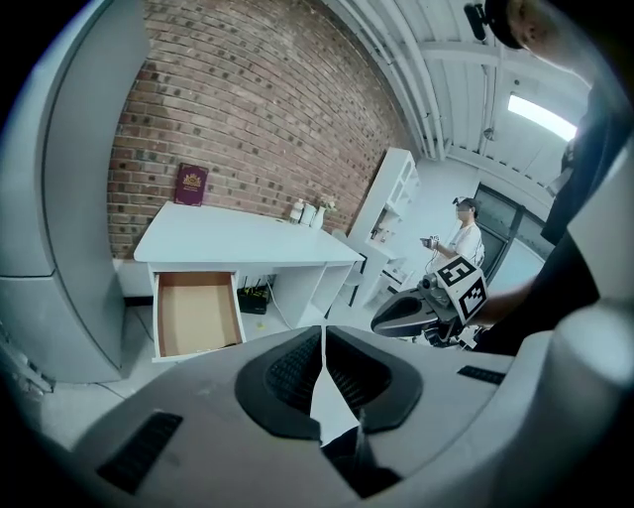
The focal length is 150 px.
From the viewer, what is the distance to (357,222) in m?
1.759

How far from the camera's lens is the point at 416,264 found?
2338 millimetres

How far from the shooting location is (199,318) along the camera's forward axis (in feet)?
1.508

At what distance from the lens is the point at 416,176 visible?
5.821ft

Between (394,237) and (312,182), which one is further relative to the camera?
(394,237)

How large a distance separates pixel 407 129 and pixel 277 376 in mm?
2752

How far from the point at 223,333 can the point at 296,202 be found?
96.1 cm

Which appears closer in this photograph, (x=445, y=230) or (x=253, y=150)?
(x=253, y=150)

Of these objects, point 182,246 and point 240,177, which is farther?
point 240,177

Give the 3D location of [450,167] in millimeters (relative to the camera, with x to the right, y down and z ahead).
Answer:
(2298, -1534, 1935)

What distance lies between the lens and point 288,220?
3.852 ft

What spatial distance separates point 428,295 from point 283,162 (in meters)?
1.114

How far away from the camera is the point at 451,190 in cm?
197.2

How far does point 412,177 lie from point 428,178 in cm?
94.8

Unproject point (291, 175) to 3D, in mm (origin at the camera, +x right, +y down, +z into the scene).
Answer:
(-215, -591, 1042)

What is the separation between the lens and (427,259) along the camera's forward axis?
2233 mm

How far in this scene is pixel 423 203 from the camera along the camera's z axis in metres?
2.274

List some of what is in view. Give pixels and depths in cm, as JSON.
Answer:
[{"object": "red book", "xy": [190, 185], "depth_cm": 61.4}, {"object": "drawer", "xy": [196, 315], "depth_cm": 45.9}]
